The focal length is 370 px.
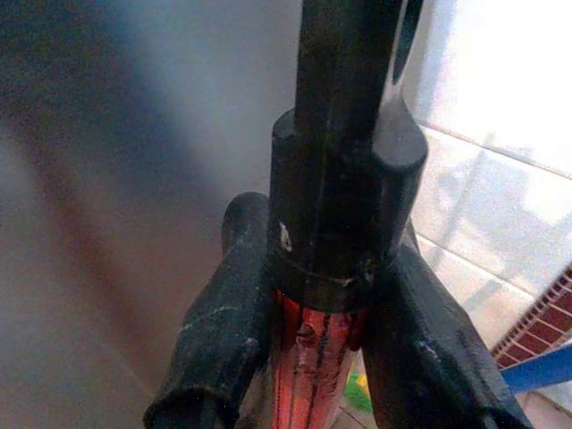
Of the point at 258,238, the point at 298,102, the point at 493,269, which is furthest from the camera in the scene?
the point at 493,269

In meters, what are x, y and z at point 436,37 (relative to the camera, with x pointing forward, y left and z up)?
(0.442, -0.189, 0.223)

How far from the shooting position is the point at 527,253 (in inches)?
21.32

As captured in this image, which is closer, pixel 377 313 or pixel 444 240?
pixel 377 313

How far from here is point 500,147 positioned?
0.474 metres

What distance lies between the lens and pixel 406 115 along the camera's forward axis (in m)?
0.060

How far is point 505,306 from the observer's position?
0.636 m

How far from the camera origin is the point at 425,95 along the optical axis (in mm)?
499

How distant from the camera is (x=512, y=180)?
0.489 metres

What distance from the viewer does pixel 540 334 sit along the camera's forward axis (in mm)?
609

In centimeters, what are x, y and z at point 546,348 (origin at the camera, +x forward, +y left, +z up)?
(61.7, -45.4, -22.8)

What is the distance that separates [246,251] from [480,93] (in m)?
0.482

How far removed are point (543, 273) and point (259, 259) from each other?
624mm

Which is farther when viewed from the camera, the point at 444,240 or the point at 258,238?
the point at 444,240

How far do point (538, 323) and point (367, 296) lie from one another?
27.30 inches

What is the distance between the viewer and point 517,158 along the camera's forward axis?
46.8 cm

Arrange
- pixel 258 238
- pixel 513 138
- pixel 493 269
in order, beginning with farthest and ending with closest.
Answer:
pixel 493 269
pixel 513 138
pixel 258 238

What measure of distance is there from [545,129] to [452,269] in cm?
31.7

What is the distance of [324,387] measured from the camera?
0.086 meters

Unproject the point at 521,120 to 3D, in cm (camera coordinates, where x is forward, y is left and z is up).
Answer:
(43.5, -29.1, 11.9)

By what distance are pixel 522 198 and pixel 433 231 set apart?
17.0cm

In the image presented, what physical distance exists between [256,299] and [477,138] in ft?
1.693

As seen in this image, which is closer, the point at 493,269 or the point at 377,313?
the point at 377,313
